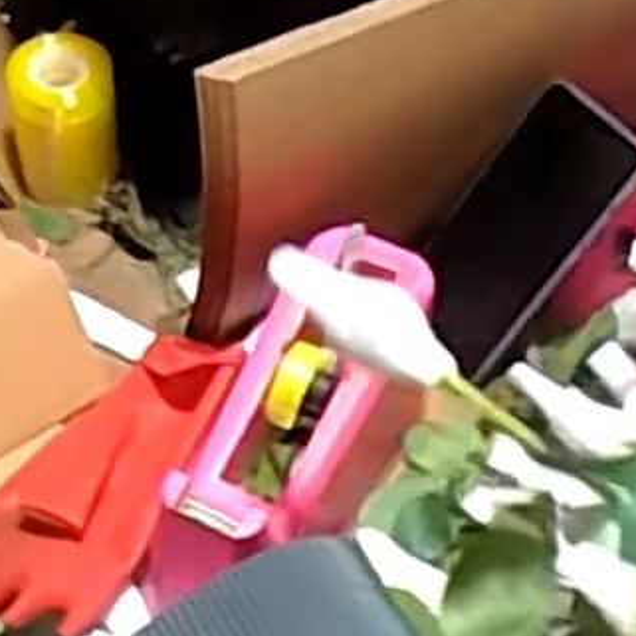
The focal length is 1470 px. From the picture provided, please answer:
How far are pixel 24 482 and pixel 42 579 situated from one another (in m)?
0.06

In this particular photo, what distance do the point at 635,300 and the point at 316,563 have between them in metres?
0.36

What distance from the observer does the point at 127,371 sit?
80.3cm

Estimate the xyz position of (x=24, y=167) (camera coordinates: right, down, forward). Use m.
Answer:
(-0.178, -0.091, 0.881)

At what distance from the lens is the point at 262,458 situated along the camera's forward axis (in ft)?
2.39

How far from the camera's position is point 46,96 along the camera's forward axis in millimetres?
836

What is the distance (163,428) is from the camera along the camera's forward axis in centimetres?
78.6

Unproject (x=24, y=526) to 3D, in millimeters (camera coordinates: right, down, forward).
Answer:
(-145, 103, 721)

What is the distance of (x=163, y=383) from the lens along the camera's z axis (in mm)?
796

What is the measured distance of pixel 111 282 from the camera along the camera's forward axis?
853mm

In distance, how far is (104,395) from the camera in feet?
2.61

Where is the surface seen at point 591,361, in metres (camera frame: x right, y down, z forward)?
(0.144, 0.023, 0.786)

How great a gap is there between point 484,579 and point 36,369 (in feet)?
0.97

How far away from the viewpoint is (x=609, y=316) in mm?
811

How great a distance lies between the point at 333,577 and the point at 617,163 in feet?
1.15

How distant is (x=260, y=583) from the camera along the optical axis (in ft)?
1.64
